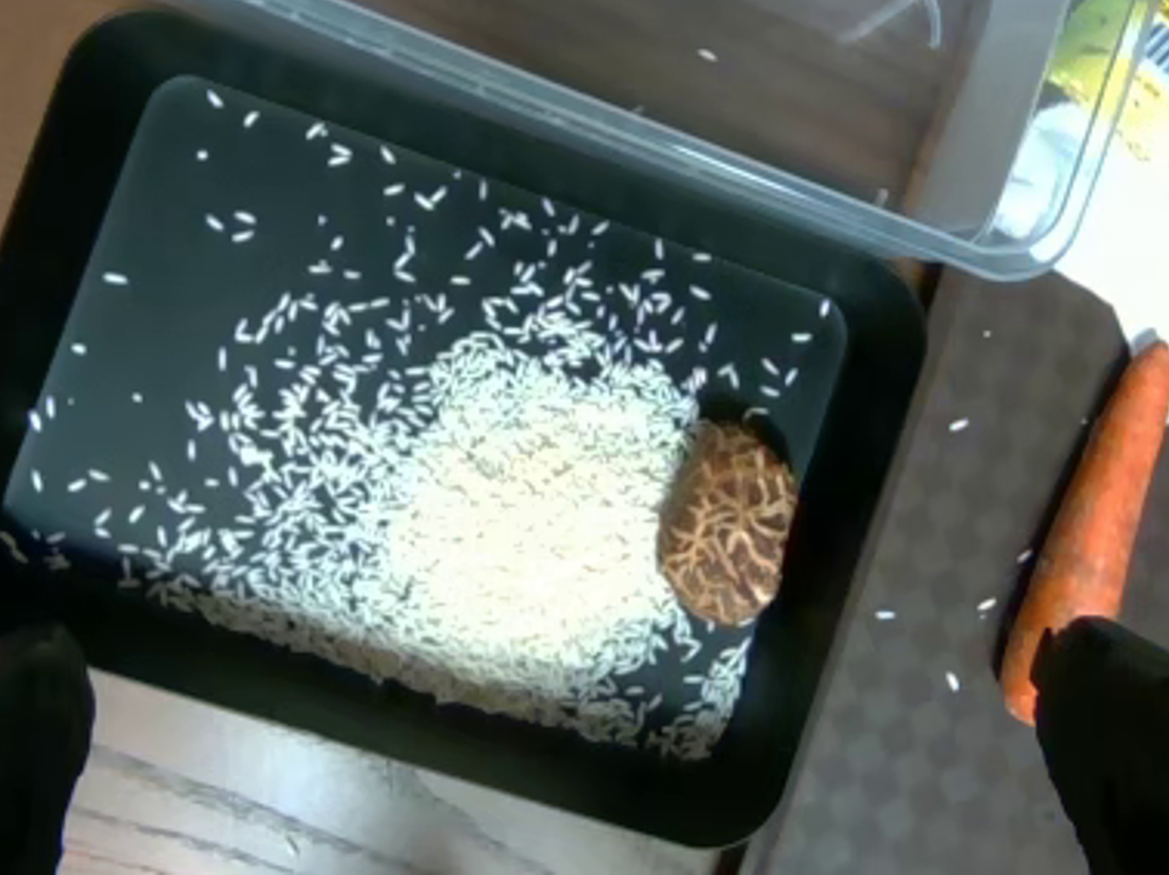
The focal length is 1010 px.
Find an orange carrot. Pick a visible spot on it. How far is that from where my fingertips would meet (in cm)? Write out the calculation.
Where the fingertips would meet: pixel (558, 675), depth ≈ 9.5 cm
Orange carrot: pixel (1093, 536), depth ≈ 33.3 cm
Forward = object depth - fingertip depth = 33.3 - 9.5 = 23.8 cm
Right of the fingertips ≈ 17.6 cm
Down from the fingertips ≈ 3.9 cm
Distance = √(forward² + right² + down²) = √(23.8² + 17.6² + 3.9²) = 29.9 cm
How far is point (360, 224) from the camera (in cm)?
33.1
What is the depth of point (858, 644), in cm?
34.3
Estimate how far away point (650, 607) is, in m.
0.34
